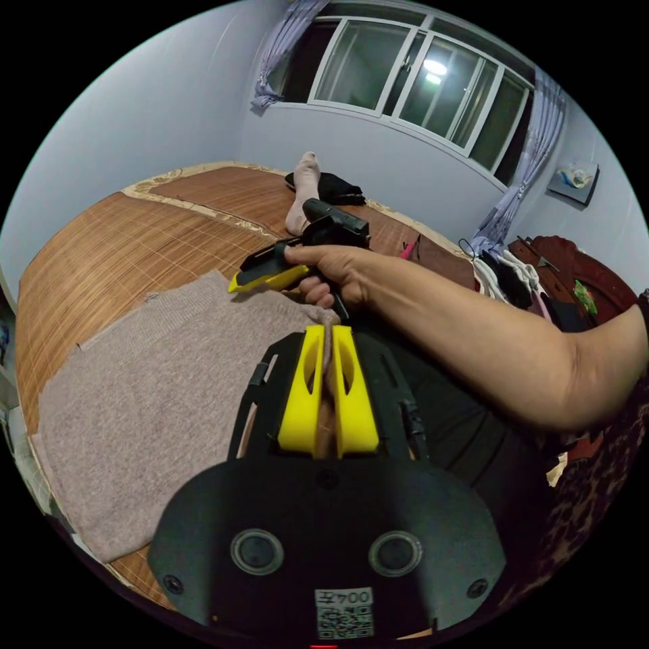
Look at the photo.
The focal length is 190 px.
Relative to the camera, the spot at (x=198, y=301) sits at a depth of 13 in.
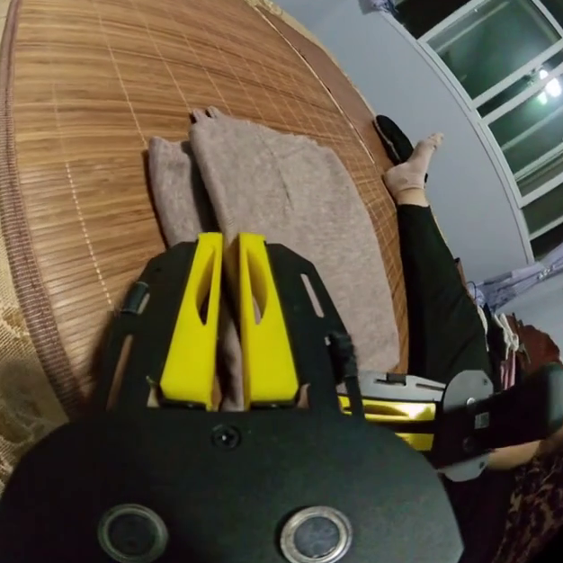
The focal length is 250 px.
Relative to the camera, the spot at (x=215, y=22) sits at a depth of 14 in.
